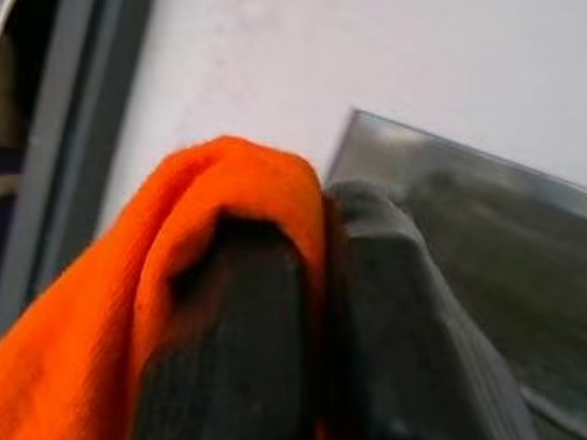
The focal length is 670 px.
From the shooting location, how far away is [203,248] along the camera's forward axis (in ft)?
0.231

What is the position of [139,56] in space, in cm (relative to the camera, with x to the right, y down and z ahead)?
(-17.2, -18.3, 72.8)

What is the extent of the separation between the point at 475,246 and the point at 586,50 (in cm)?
20.4

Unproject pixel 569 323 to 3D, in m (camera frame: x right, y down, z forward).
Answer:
(0.141, 0.052, 0.355)

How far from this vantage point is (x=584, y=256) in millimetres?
349

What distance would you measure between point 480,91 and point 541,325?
0.742 ft

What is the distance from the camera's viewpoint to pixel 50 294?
0.078 meters

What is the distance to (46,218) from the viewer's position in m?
0.761

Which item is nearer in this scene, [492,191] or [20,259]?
[492,191]

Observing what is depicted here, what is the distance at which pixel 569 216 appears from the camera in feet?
1.153

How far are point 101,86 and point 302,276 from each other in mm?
697

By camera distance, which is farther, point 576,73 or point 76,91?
point 76,91

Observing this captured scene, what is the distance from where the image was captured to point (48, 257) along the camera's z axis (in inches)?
30.40

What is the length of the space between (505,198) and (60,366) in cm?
32.7

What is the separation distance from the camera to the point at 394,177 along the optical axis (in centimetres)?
39.5

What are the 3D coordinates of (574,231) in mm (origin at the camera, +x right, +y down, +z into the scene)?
(143, 5, 350)

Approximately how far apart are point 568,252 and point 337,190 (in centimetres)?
30.1

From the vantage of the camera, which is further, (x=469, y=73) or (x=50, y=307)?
(x=469, y=73)

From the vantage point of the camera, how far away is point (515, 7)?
0.506 m

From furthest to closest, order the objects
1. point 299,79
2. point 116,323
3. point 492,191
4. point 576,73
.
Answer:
point 299,79
point 576,73
point 492,191
point 116,323

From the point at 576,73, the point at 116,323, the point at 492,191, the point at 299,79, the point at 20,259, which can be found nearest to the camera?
the point at 116,323

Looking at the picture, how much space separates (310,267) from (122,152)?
0.713 meters

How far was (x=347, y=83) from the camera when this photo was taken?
23.29 inches
